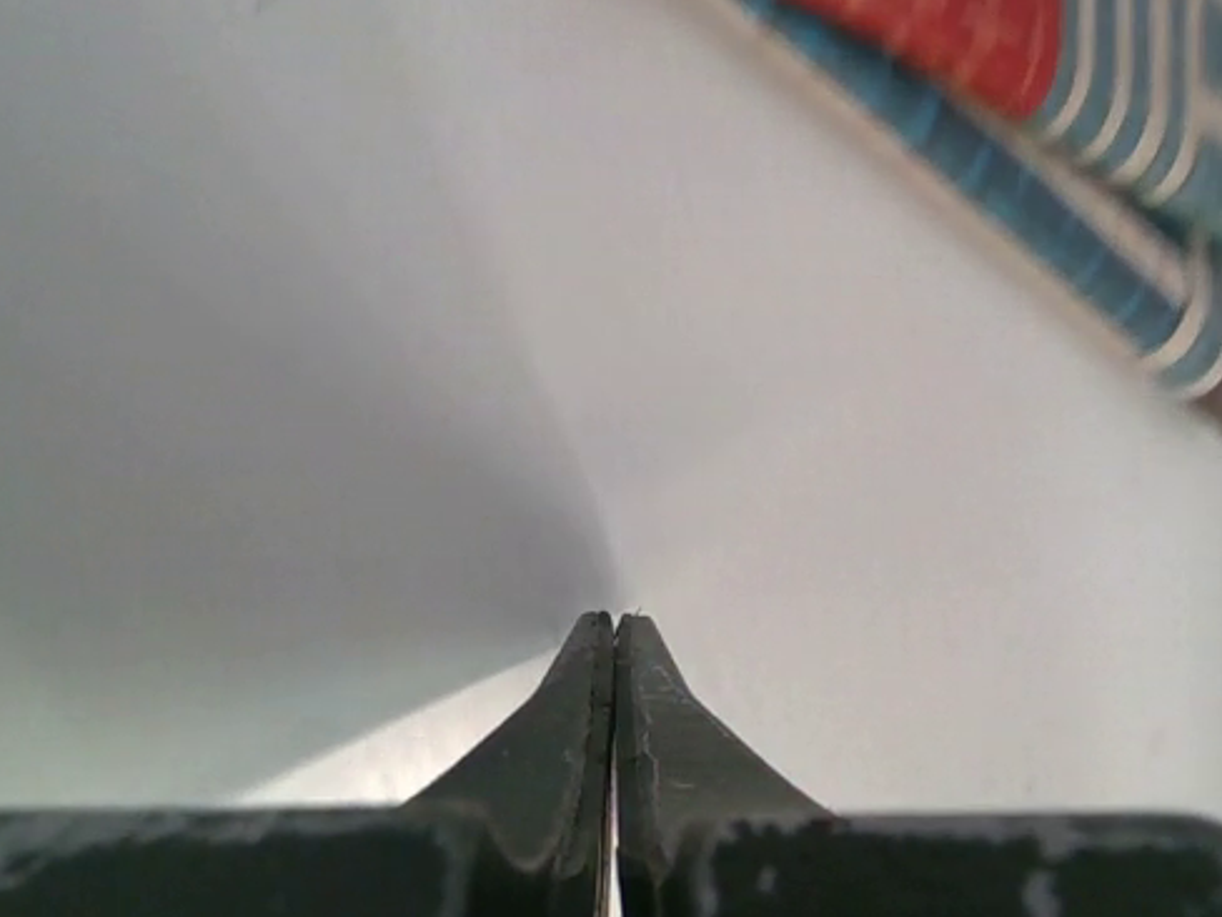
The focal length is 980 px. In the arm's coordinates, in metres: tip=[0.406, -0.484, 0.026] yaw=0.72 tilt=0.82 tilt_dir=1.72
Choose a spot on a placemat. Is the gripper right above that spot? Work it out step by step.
Placemat: at (1123, 88)
Spot straight below the gripper: (598, 630)
Offset right in the image: about 0.094 m
Offset up in the image: about 0.086 m
Image right, in the arm's axes = (cos(yaw), sin(yaw)) = (cos(0.72), sin(0.72)) = (0.752, 0.659)
Image up, in the arm's axes = (-sin(yaw), cos(yaw)) = (-0.659, 0.752)
Move = offset right * image right + offset up * image up = 0.094 * (0.752, 0.659) + 0.086 * (-0.659, 0.752) = (0.014, 0.127) m
Goal = tip + move = (0.406, -0.484) + (0.014, 0.127) = (0.420, -0.357) m
Length of the move = sqrt(0.014^2 + 0.127^2) = 0.128 m
Lined up (within 0.02 m)? 0.128 >= 0.02, so no
